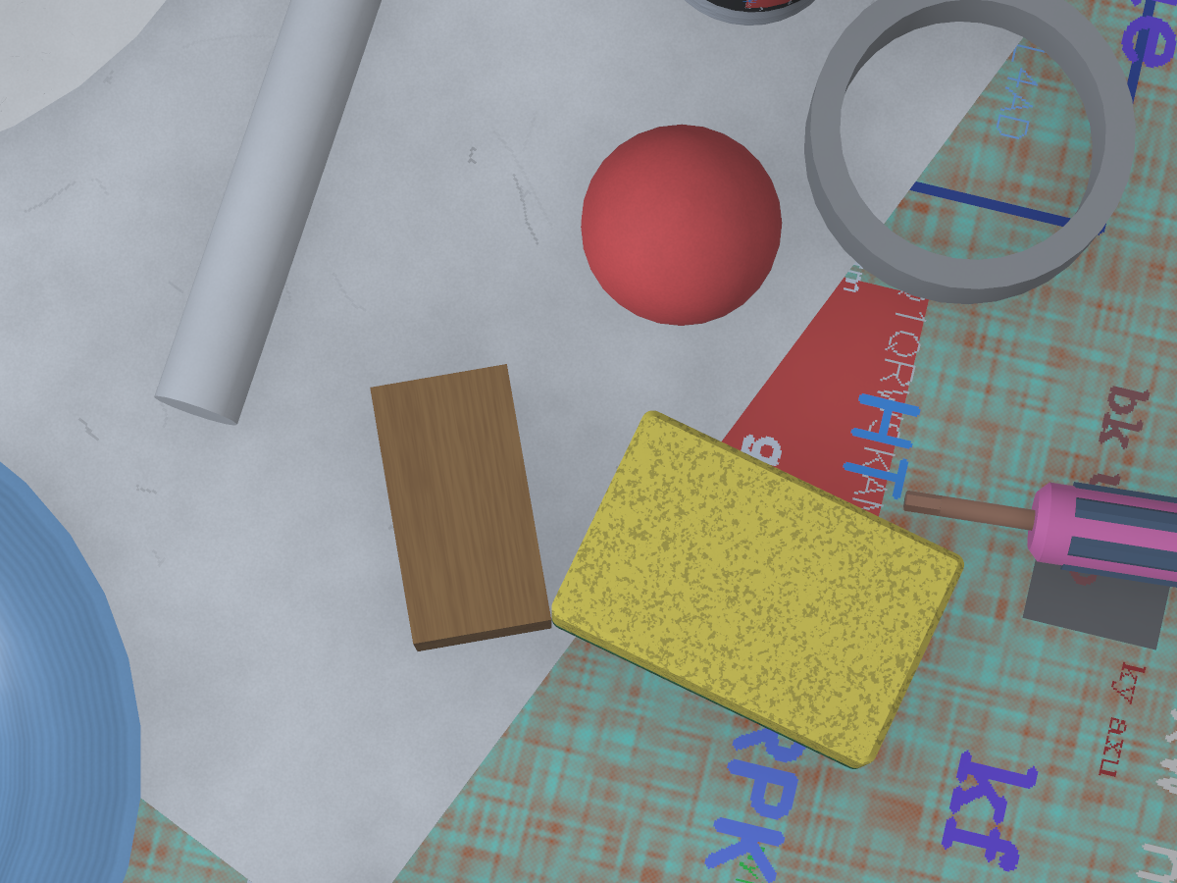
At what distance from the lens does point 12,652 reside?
93.3 centimetres

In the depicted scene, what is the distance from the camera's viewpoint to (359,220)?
0.96 metres

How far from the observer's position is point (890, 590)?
2.990ft

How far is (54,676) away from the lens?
93.0cm

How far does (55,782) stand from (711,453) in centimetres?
20.6

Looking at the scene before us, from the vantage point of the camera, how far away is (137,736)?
924 mm

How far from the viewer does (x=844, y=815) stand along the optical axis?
36.99 inches

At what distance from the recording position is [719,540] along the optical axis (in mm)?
913

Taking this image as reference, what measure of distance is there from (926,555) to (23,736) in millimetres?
259

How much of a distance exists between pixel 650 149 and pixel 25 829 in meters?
0.26

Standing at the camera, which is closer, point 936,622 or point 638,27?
point 936,622

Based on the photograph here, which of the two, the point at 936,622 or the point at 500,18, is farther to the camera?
the point at 500,18

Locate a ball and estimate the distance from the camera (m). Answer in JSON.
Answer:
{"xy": [681, 225], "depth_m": 0.905}

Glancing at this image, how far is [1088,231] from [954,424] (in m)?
0.07

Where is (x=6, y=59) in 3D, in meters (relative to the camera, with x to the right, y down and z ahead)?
(-0.168, -0.110, 0.955)

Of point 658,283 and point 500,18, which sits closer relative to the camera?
point 658,283

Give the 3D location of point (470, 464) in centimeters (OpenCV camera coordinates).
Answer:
(-3.3, 0.6, 92.3)

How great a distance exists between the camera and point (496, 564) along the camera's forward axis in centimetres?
91.9
